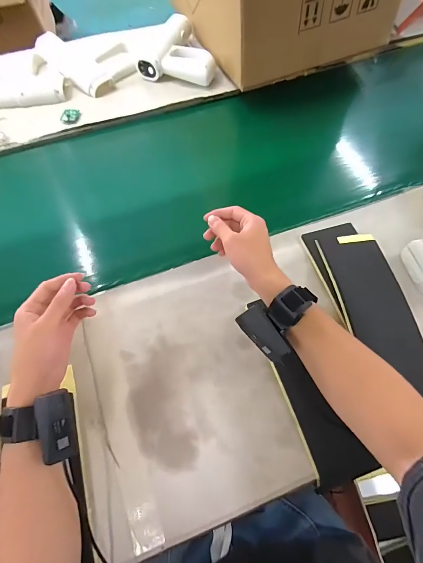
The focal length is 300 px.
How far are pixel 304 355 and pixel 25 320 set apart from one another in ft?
1.104

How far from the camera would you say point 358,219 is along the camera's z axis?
1.734ft

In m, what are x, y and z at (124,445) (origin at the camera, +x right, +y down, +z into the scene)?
(-0.114, 0.217, 0.398)

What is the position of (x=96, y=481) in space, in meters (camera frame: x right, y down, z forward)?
(-0.143, 0.250, 0.377)

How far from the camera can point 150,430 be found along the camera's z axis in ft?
1.335

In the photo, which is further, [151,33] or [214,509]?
[151,33]

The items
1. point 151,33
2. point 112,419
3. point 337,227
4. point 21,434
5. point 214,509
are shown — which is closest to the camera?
point 21,434

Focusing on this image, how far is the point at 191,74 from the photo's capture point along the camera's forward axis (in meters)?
0.684

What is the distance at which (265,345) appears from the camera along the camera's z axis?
1.197ft

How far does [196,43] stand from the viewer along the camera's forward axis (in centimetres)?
79.7

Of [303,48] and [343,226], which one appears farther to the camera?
[303,48]

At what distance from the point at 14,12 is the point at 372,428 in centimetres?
163.0

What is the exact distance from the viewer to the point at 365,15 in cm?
60.9

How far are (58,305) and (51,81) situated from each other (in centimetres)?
63.7

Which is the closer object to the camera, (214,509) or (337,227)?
(214,509)

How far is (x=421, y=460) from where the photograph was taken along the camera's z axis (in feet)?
0.919

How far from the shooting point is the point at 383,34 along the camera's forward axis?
66.2 cm

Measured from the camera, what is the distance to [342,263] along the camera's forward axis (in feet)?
1.528

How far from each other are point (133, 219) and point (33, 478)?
0.510 m

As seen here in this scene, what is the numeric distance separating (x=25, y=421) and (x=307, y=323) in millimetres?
334

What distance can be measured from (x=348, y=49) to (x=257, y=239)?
22.80 inches

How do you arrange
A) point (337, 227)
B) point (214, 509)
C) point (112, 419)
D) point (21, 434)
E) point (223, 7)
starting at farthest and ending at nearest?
point (223, 7) → point (337, 227) → point (112, 419) → point (214, 509) → point (21, 434)

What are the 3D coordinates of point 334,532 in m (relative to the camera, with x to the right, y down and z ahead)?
(0.171, 0.350, 0.421)
